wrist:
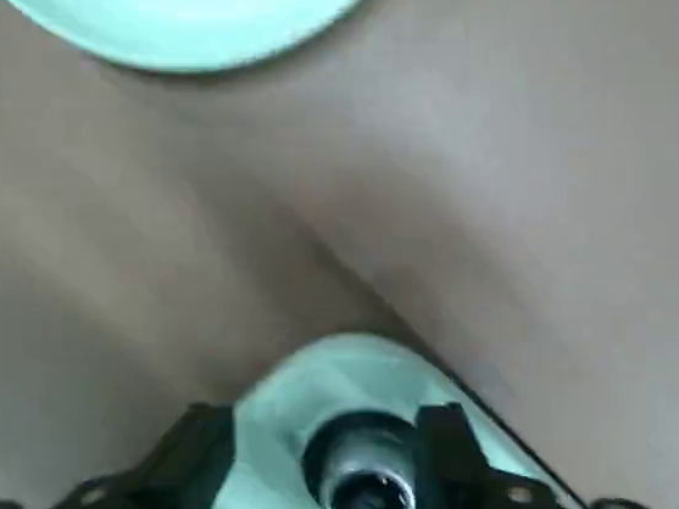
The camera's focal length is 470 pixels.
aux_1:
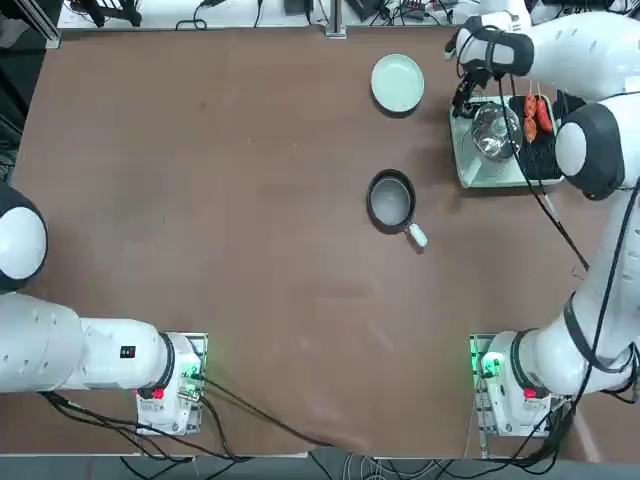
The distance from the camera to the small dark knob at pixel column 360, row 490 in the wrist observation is 15.8 cm.
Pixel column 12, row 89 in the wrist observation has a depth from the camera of 21.7 cm.
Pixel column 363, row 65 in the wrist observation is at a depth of 20.3 cm.
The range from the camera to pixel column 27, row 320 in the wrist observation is 23.8 cm.
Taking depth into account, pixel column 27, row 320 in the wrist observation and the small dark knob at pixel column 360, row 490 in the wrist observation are 18.7 cm apart.
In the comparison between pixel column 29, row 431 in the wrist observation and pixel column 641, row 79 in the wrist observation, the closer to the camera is pixel column 641, row 79 in the wrist observation.
